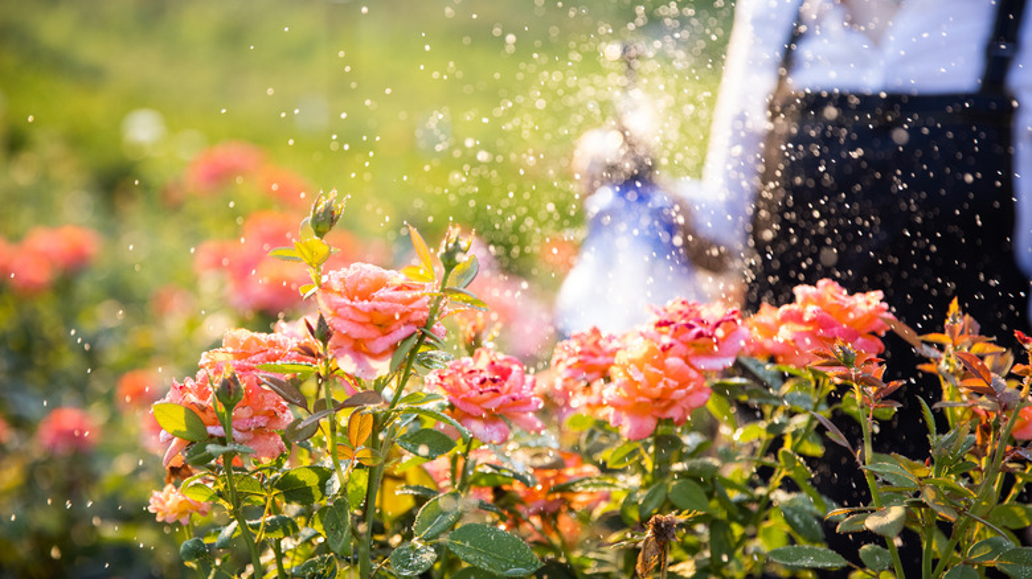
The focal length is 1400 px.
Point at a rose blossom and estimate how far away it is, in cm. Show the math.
Position in the image: (818, 324)
Opposite edges: (750, 337), (889, 313)
Apparent size = √((889 - 750)² + (337 - 313)²) = 141 px
True size ≈ 9.5 cm
Depth = focal length · true size / apparent size = 1400 · 9.5 / 141 = 94.3 cm
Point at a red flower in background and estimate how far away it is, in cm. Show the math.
Position in the image: (68, 431)
Opposite edges: (36, 431), (98, 431)
Apparent size = 98 - 36 = 62 px
True size ≈ 7.2 cm
Depth = focal length · true size / apparent size = 1400 · 7.2 / 62 = 162.6 cm
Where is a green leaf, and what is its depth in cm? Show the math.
Position in the image: (806, 557)
Opposite edges: (768, 554), (848, 563)
Apparent size = √((848 - 768)² + (563 - 554)²) = 81 px
True size ≈ 4.9 cm
Depth = focal length · true size / apparent size = 1400 · 4.9 / 81 = 84.7 cm
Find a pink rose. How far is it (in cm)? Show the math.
Position in the image: (245, 415)
Opposite edges: (159, 401), (293, 421)
Apparent size = √((293 - 159)² + (421 - 401)²) = 135 px
True size ≈ 8.0 cm
Depth = focal length · true size / apparent size = 1400 · 8.0 / 135 = 83.0 cm
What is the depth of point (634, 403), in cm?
91.7
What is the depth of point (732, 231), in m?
1.462
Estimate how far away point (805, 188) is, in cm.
127.7
